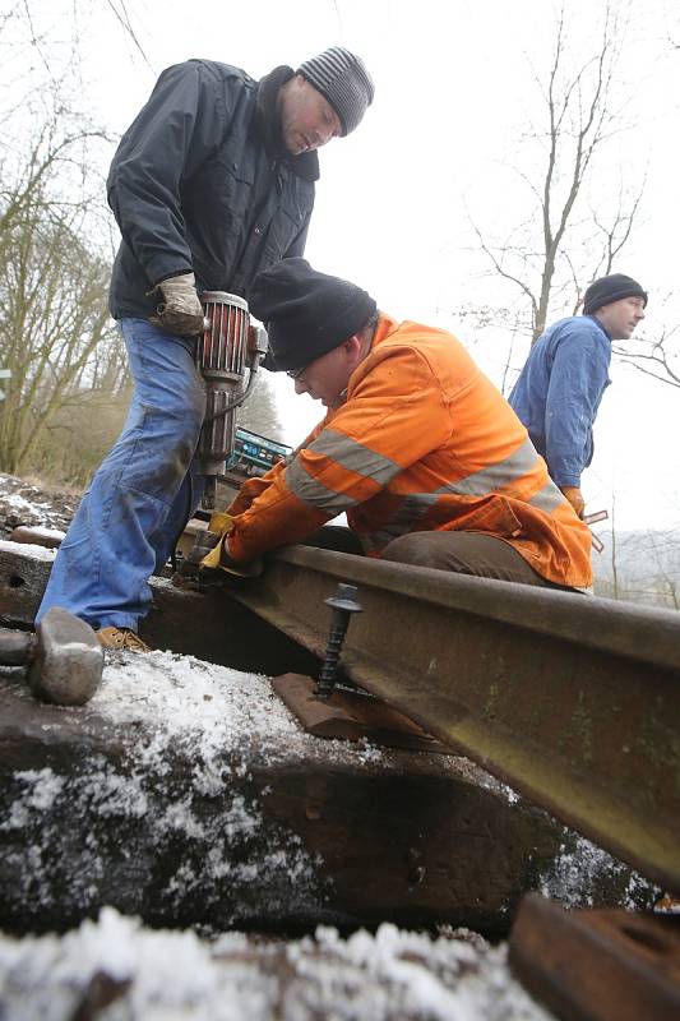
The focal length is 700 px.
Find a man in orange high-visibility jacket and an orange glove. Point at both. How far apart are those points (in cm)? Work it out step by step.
Man in orange high-visibility jacket: pixel (398, 449), depth ≈ 125.5 cm
Orange glove: pixel (223, 553), depth ≈ 158.3 cm
Difference across the image ≈ 41.9 cm
Depth difference = 158.3 − 125.5 = 32.8 cm
Distance = √(difference across the image² + depth difference²) = √(41.9² + 32.8²) = 53.2 cm
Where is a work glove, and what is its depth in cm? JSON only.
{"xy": [179, 306], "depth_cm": 153.5}
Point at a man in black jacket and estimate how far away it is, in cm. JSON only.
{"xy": [176, 250], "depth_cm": 154.0}
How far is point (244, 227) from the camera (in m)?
1.816
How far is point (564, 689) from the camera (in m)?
0.788
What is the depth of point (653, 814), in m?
0.676
